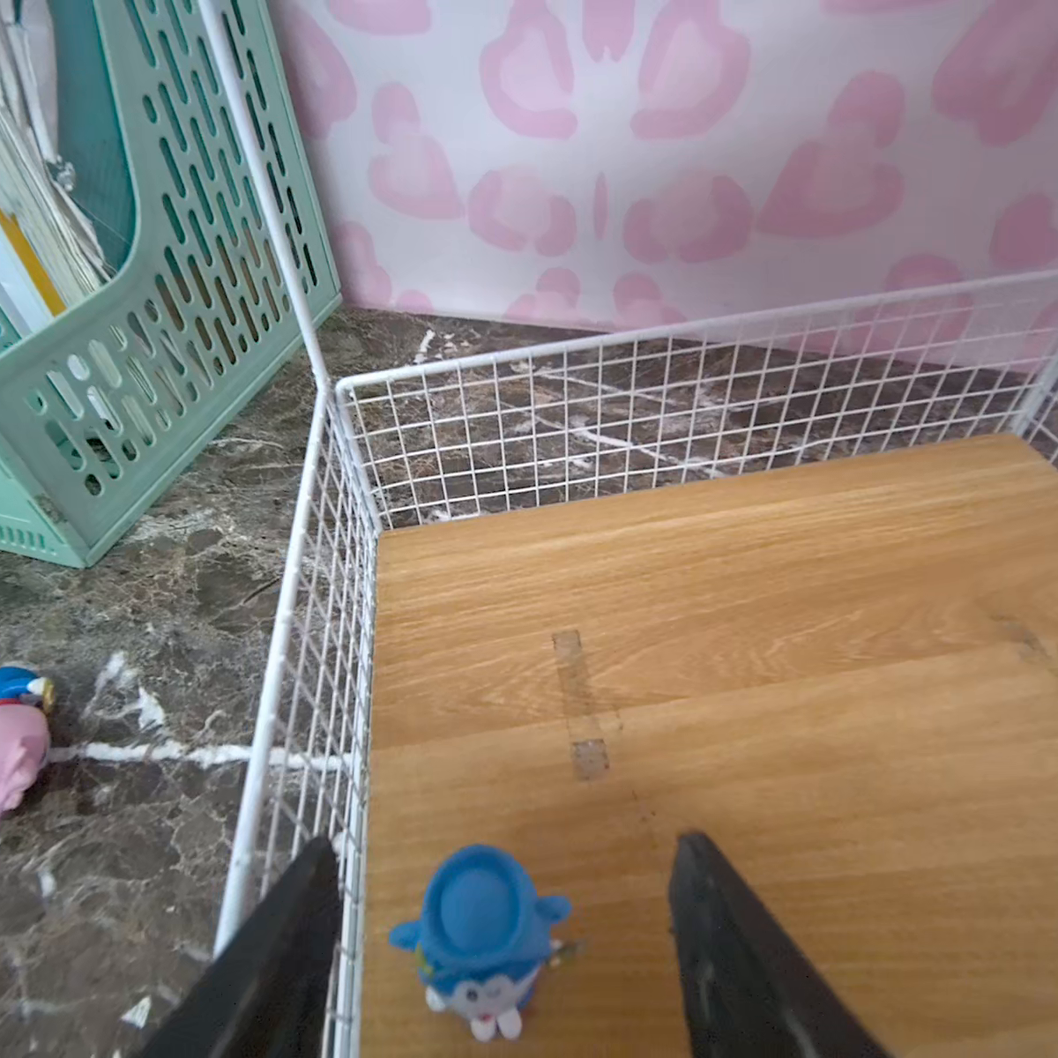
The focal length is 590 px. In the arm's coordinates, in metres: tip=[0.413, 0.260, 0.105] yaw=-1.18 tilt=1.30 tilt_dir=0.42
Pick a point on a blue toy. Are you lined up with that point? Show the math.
Blue toy: at (482, 936)
Going straight down, the gripper lands at: (521, 939)
Error right in the picture ≈ -0.007 m
Error up in the picture ≈ 0.001 m
Picture right, in the arm's axes = (cos(yaw), sin(yaw)) = (cos(-1.18), sin(-1.18)) = (0.381, -0.925)
Picture up, in the arm's axes = (-sin(yaw), cos(yaw)) = (0.925, 0.381)
Move = error right · picture right + error up · picture up = -0.007 · (0.381, -0.925) + 0.001 · (0.925, 0.381) = (-0.002, 0.007) m
New position = tip + move = (0.413, 0.260) + (-0.002, 0.007) = (0.411, 0.267) m
Length of the move = √((-0.002)² + 0.007²) = 0.007 m
Lined up (within 0.02 m)? 0.007 < 0.02, so yes
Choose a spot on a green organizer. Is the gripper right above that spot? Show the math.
Green organizer: at (48, 458)
Going straight down, the gripper lands at: (521, 939)
Error right in the picture ≈ -0.198 m
Error up in the picture ≈ 0.167 m
Picture right, in the arm's axes = (cos(yaw), sin(yaw)) = (cos(-1.18), sin(-1.18)) = (0.381, -0.925)
Picture up, in the arm's axes = (-sin(yaw), cos(yaw)) = (0.925, 0.381)
Move = error right · picture right + error up · picture up = -0.198 · (0.381, -0.925) + 0.167 · (0.925, 0.381) = (0.079, 0.247) m
New position = tip + move = (0.413, 0.260) + (0.079, 0.247) = (0.492, 0.507) m
Length of the move = √(0.079² + 0.247²) = 0.259 m
Lined up (within 0.02 m)? 0.259 ≥ 0.02, so no
